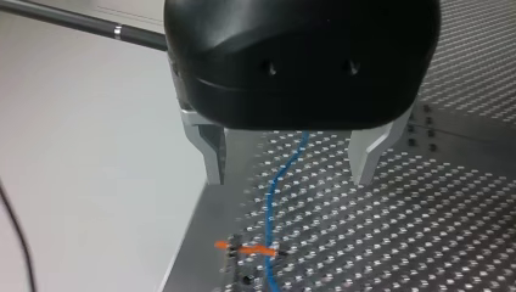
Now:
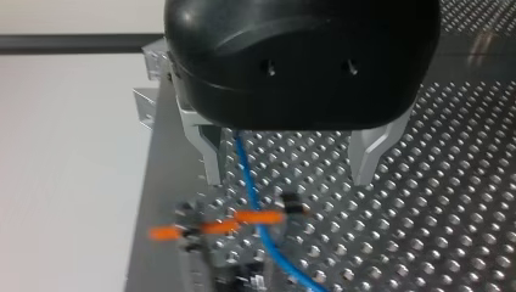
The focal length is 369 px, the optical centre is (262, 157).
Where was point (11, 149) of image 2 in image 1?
[120, 124]
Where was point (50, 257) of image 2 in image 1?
[131, 213]
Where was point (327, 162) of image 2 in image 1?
[344, 207]
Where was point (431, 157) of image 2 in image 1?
[429, 229]
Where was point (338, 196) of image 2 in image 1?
[343, 236]
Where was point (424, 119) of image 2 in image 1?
[437, 195]
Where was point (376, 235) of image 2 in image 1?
[360, 274]
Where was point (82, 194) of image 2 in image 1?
[161, 173]
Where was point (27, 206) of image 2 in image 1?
[123, 171]
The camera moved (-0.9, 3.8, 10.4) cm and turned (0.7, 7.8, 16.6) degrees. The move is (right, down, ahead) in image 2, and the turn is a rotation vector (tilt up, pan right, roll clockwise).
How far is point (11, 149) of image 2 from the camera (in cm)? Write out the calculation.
In image 1: (120, 124)
Lens distortion: small
Corrected for the turn = (120, 124) rotated by (-0.7, -7.8, -16.6) degrees = (56, 179)
Parallax in x = 56 - 11 = 45 px
Pixels from centre = 56 - 262 = -206 px
Depth = (focal length · move right - pixels from centre · move ahead) / parallax = (369 · (-0.9) - (-206) · 10.4) / 45 = (-332.1 - (-2142.4)) / 45 = 1810.3 / 45 = 40.2 cm
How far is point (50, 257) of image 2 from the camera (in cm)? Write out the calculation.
In image 1: (131, 213)
Lens distortion: small
Corrected for the turn = (131, 213) rotated by (-0.7, -7.8, -16.6) degrees = (96, 266)
Parallax in x = 96 - 50 = 46 px
Pixels from centre = 96 - 262 = -166 px
Depth = (focal length · move right - pixels from centre · move ahead) / parallax = (369 · (-0.9) - (-166) · 10.4) / 46 = (-332.1 - (-1726.4)) / 46 = 1394.3 / 46 = 30.3 cm
